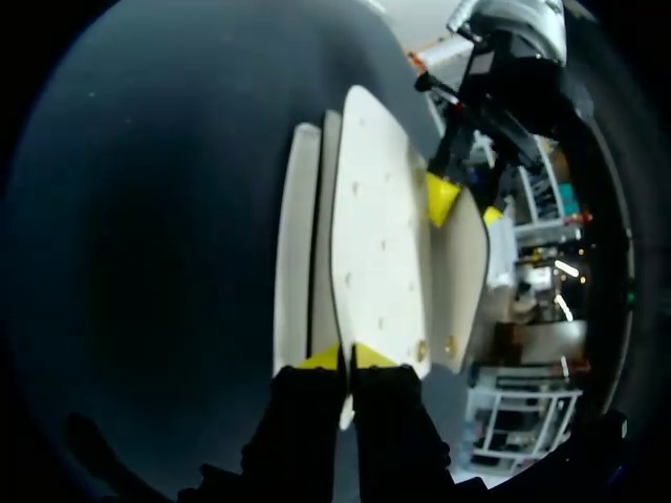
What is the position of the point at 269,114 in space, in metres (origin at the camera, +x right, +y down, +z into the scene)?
(-0.059, -0.113, 0.138)

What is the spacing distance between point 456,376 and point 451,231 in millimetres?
305

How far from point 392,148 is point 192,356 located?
0.657ft

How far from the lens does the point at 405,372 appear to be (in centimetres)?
7.5

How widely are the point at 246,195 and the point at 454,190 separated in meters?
0.15

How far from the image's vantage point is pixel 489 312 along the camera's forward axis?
3.10 m

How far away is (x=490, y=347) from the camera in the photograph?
10.157 ft

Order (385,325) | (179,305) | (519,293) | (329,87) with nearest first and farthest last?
(179,305), (385,325), (329,87), (519,293)

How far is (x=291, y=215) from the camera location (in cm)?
14.3

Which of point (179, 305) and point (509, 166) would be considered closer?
point (179, 305)

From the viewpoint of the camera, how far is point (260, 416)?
0.355 ft

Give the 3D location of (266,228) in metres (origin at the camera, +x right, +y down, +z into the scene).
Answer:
(-0.050, -0.020, 0.132)

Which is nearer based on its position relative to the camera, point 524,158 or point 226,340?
point 226,340

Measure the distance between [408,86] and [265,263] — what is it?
1.602ft

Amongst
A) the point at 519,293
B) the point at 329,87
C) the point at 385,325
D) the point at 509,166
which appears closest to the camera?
the point at 385,325

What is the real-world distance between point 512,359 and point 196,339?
15.048 feet

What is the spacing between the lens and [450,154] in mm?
147

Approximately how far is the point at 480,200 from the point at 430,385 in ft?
0.79

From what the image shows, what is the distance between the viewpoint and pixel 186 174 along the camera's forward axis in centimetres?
9.7

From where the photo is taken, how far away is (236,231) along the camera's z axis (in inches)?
4.64

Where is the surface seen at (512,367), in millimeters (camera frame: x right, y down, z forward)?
(2355, 1511, 2261)

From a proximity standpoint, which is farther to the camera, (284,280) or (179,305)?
(284,280)

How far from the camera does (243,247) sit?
0.394 feet
